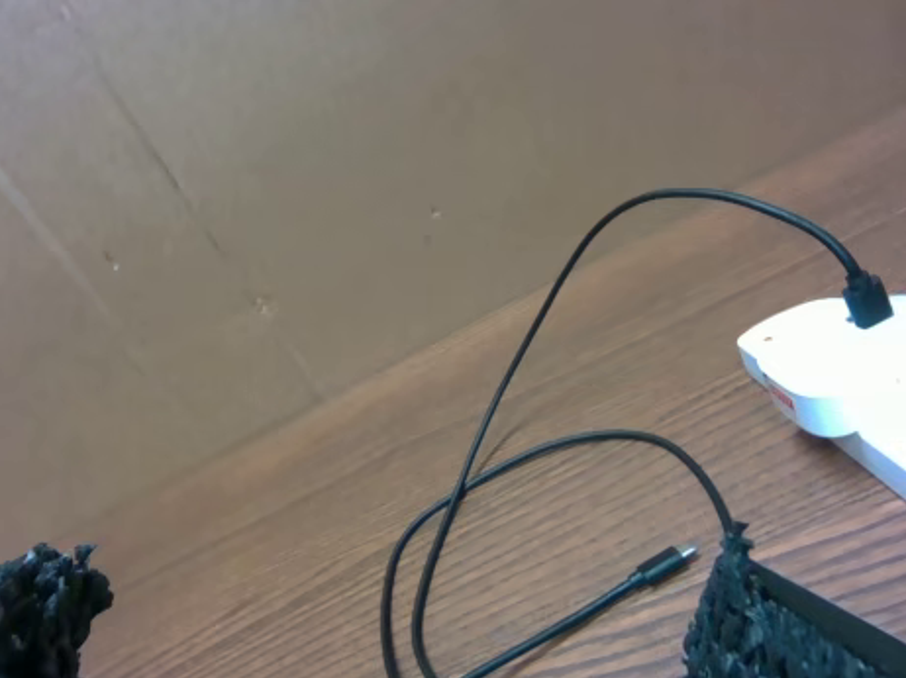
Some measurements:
Do I correct left or right to get aligned with the black plug near 867,300?
right

How far does the hand need to go straight ahead to be even with the black plug near 867,300? (Unit: cm) No need to be exact.
18

